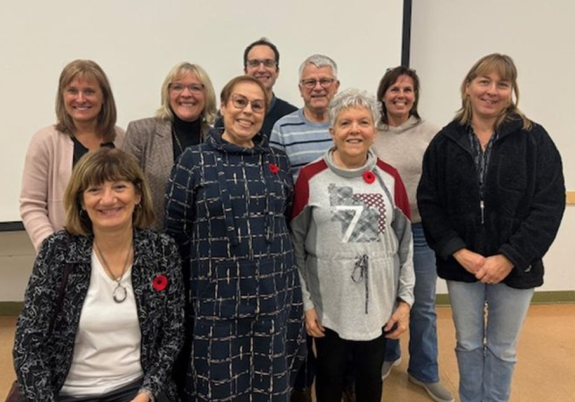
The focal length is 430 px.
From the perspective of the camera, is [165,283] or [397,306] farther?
[397,306]

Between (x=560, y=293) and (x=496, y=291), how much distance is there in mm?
2157

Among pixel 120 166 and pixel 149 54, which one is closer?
pixel 120 166

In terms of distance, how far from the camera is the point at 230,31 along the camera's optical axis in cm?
270

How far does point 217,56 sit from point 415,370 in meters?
2.18

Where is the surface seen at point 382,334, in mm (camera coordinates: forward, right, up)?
(1647, 363, -509)

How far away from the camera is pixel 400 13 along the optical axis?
272 centimetres

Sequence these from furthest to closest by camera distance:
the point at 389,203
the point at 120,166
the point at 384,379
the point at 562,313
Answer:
the point at 562,313 > the point at 384,379 > the point at 389,203 > the point at 120,166

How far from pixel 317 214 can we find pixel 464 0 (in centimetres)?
224

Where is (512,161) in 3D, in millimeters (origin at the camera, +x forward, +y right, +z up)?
(1602, 832, 146)

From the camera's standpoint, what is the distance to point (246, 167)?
4.75 ft

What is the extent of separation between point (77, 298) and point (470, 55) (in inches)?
113

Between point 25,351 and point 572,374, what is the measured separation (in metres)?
2.74

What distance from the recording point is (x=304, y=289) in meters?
1.63

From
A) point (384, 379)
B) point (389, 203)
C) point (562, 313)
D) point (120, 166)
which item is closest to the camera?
point (120, 166)

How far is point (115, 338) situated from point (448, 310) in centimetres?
263

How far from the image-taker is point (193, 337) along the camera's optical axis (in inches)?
57.4

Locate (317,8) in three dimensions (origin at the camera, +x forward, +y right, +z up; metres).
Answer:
(2.68, 0.19, 1.20)

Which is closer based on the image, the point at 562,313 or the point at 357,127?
the point at 357,127

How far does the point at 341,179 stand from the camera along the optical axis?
157 centimetres

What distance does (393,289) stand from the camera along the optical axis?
64.1 inches

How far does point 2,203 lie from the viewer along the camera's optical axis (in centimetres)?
273

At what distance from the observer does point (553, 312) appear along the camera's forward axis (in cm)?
324
